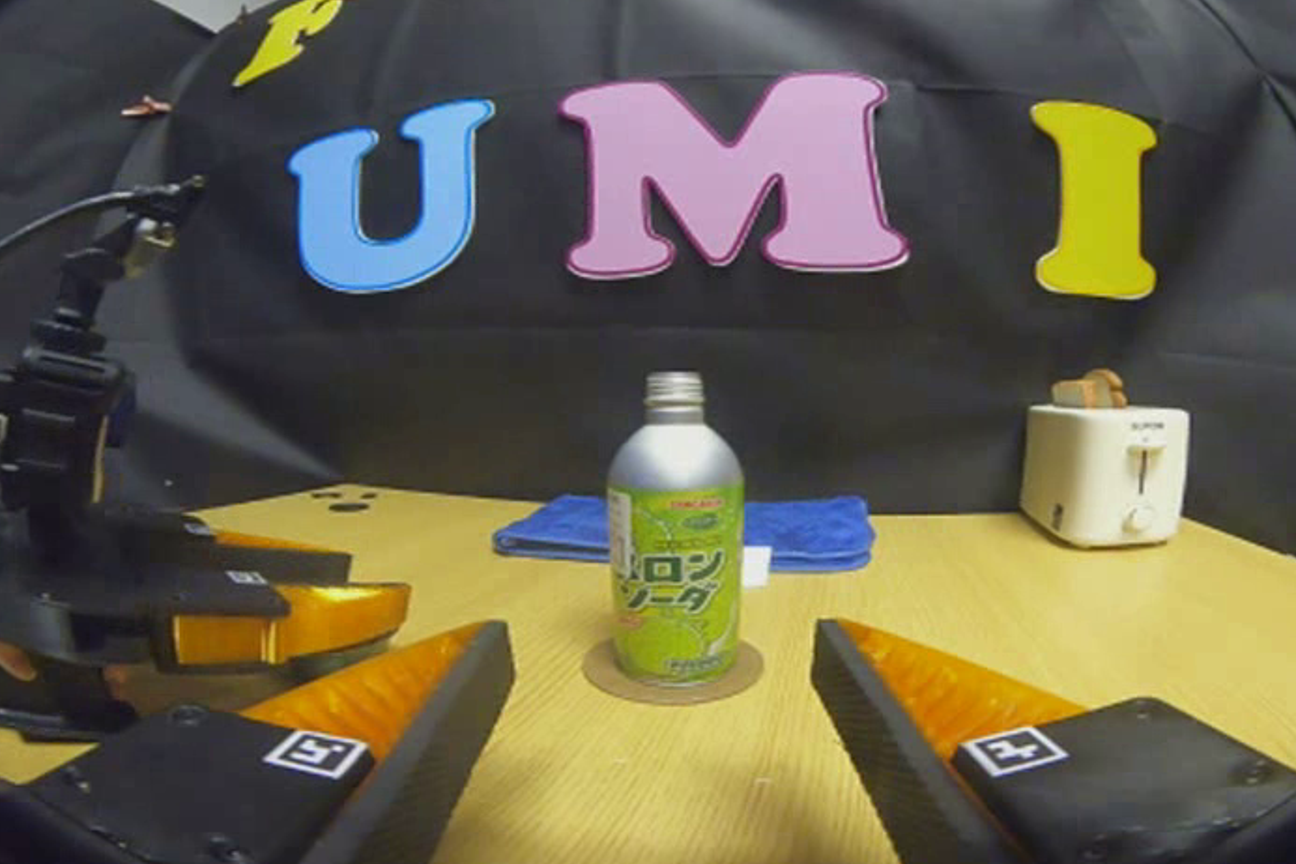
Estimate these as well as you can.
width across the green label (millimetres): 61
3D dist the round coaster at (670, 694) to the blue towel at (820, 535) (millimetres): 257
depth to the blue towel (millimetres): 491
